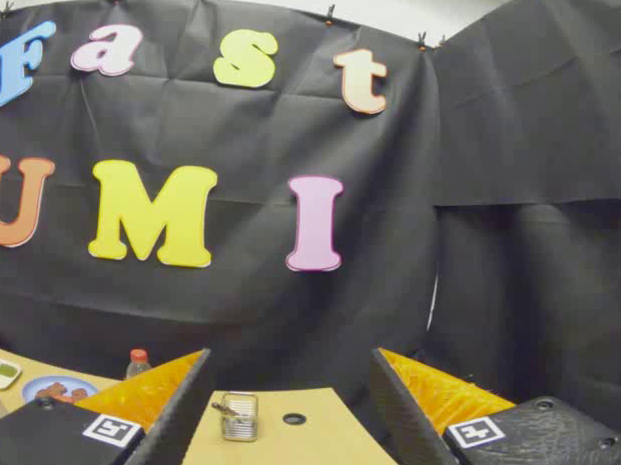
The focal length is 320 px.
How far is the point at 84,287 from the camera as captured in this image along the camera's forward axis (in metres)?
0.739

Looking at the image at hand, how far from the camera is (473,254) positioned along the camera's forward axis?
2.815 feet

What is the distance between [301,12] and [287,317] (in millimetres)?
1184

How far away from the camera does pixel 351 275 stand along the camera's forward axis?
0.979m

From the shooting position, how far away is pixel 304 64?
0.918m

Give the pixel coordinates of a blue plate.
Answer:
[60,390]

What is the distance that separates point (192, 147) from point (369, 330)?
32.64 inches

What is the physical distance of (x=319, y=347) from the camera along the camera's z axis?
96.1 centimetres

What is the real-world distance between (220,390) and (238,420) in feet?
1.195

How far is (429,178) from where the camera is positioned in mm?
980

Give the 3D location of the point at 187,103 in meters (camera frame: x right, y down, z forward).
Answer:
(-0.354, -0.424, 0.813)

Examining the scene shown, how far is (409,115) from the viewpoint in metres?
0.977

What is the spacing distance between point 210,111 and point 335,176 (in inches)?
16.80

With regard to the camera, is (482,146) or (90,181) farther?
(482,146)

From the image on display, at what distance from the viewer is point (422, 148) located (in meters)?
0.974

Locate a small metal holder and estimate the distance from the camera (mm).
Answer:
(239, 418), 540 mm

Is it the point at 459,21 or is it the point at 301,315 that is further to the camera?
the point at 459,21

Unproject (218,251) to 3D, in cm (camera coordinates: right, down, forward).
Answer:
(-25.1, 6.2, 86.3)

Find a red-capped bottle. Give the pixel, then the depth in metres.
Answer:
(138, 362), 0.486 metres
